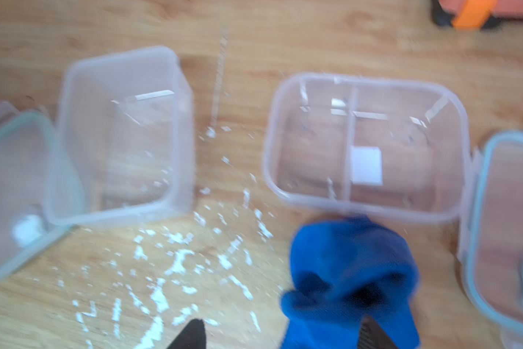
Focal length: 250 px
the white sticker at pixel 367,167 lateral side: Right.
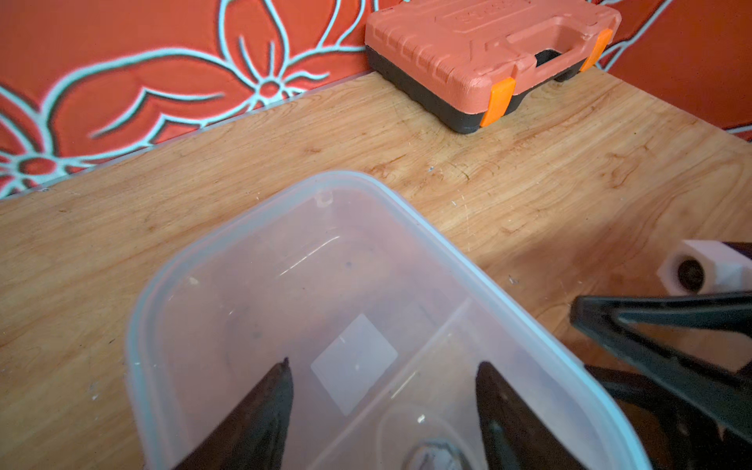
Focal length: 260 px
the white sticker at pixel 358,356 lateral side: Left.
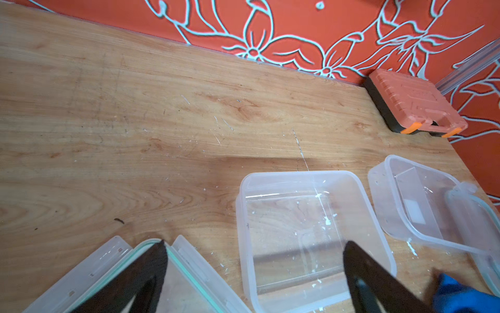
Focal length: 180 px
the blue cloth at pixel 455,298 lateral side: Right.
